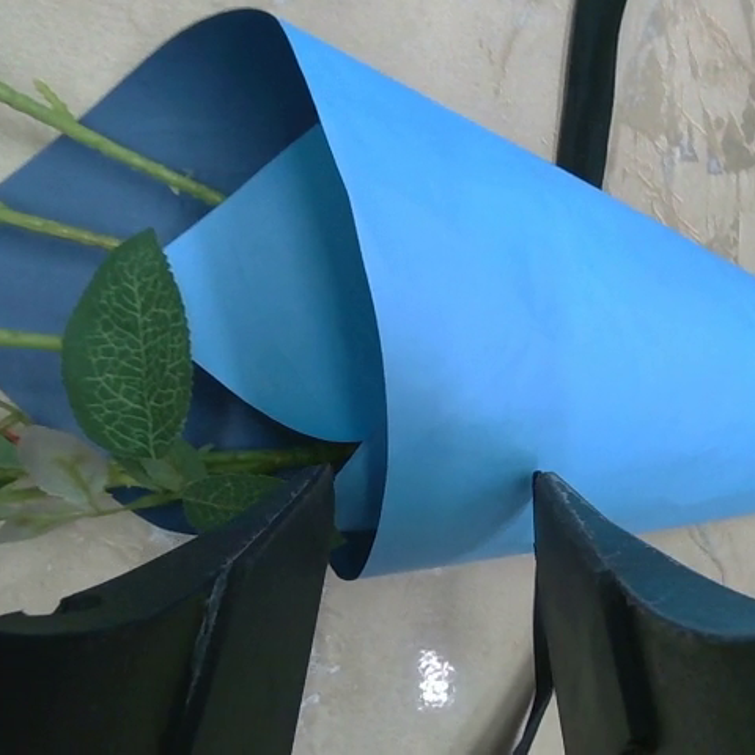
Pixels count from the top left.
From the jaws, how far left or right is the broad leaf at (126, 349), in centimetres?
Left 6.8 cm
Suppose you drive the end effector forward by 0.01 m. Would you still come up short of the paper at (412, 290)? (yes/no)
Yes
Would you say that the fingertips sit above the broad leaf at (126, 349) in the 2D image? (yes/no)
No
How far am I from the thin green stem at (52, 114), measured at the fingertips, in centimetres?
17.6 cm
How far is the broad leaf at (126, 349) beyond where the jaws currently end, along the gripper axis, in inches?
0.6 in
